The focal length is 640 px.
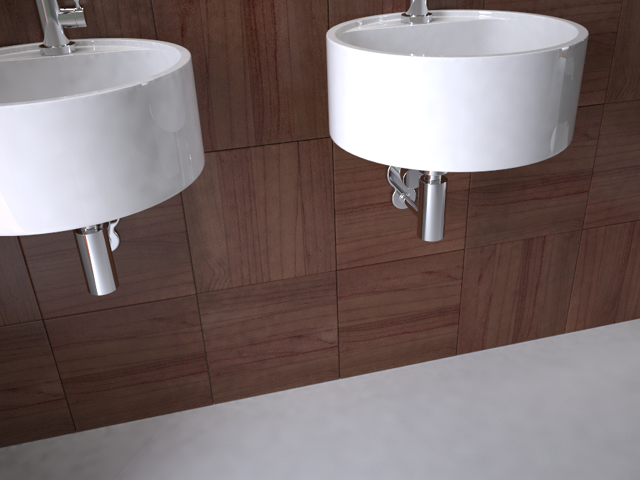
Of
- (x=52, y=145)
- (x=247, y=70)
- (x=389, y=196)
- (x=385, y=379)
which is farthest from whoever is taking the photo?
(x=385, y=379)

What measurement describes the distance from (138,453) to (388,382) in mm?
607

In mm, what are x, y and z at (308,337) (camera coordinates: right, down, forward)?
(-26, 232, 1511)

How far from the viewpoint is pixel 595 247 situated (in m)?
1.61

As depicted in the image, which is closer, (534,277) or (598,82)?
(598,82)

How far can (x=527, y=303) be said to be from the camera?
164 centimetres

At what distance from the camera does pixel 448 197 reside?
143 cm

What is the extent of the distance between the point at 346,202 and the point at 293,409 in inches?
20.3

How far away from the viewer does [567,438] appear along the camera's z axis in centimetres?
140

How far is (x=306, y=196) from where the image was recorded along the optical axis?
4.40ft

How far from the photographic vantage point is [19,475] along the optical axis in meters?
1.36

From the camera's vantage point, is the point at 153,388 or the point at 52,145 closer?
the point at 52,145

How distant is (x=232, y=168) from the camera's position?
1273mm

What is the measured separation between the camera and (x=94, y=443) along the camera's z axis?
1439 mm

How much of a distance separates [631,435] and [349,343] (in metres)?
0.65

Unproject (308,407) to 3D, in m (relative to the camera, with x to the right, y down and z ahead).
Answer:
(-0.03, 0.40, 1.51)

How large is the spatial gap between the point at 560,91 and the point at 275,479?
0.93 metres

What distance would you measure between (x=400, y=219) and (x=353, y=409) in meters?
0.46

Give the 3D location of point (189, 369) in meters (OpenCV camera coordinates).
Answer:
(-0.30, 0.30, 1.47)

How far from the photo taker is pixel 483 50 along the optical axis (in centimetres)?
120

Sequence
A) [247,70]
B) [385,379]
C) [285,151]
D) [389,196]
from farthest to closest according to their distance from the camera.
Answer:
[385,379] > [389,196] > [285,151] > [247,70]

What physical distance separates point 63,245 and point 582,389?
4.01 ft

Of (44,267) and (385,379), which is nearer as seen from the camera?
(44,267)
